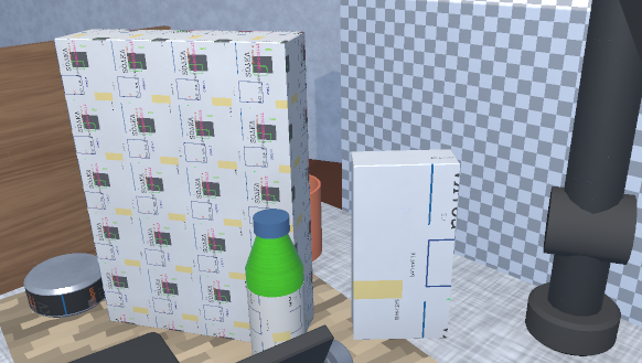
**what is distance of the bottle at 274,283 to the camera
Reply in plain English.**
From the lens, the bottle at 274,283 is about 48.1 cm away.

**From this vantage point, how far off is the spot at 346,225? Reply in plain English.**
The distance from the camera to the spot at 346,225 is 80.9 cm.

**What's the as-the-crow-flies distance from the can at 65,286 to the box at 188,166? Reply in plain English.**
The direct distance between the can at 65,286 and the box at 188,166 works out to 21.6 cm.

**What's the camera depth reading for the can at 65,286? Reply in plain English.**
The distance from the camera to the can at 65,286 comes out to 61.4 cm.

